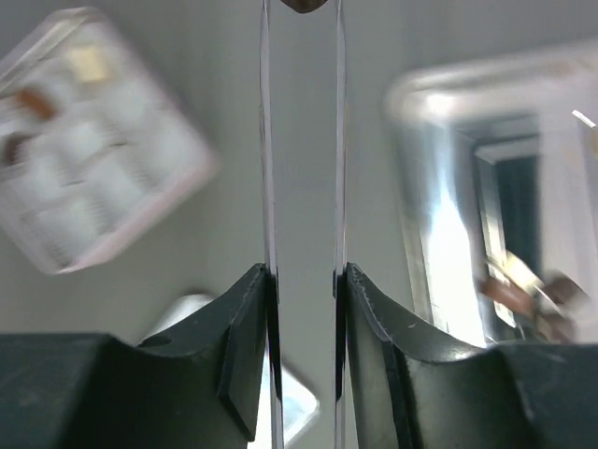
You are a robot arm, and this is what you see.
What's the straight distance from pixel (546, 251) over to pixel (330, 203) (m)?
0.227 metres
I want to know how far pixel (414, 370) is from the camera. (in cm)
5.0 centimetres
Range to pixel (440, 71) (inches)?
14.3 inches
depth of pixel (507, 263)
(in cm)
36.1 centimetres
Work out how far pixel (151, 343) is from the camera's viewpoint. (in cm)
7.1 centimetres
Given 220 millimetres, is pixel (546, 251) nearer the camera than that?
Nope
